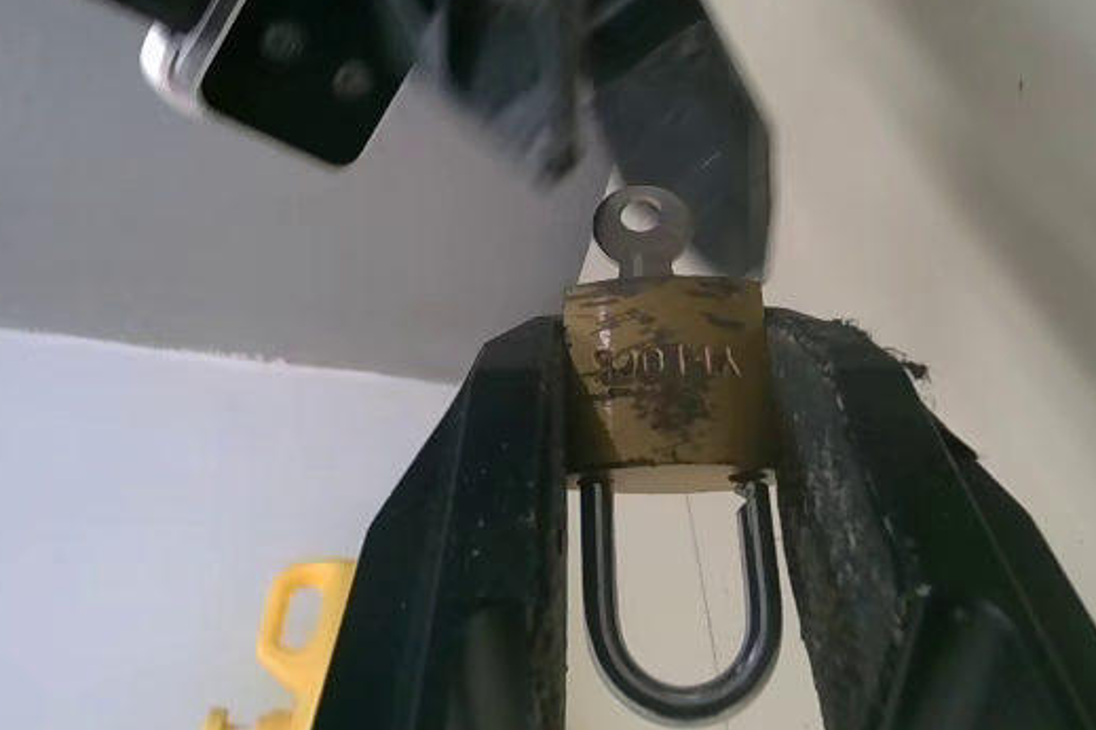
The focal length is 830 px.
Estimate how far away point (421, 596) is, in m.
0.060
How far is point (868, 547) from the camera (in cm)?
6.3
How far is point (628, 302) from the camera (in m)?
0.094
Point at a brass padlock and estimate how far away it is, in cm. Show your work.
Pixel: (670, 385)
Edges: (668, 192), (676, 722)
Size in pixels = √((676 - 668)² + (722 - 192)²) = 530 px
True size ≈ 6.1 cm
Distance from the camera = focal length · true size / size in pixels = 830 · 6.1 / 530 = 9.6 cm
